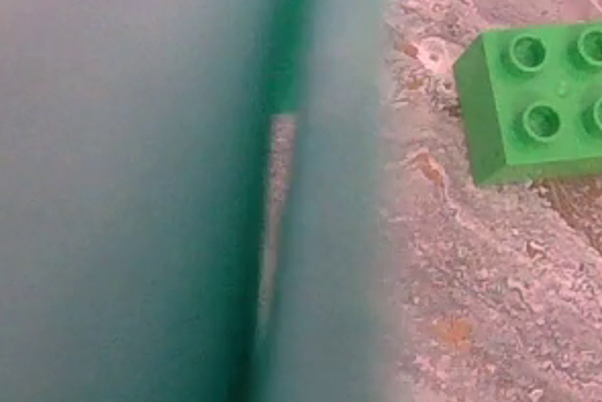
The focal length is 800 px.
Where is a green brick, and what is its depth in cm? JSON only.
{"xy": [576, 98], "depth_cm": 17.6}
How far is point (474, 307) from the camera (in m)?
0.186
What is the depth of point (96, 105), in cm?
18.0
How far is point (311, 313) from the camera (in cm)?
18.0
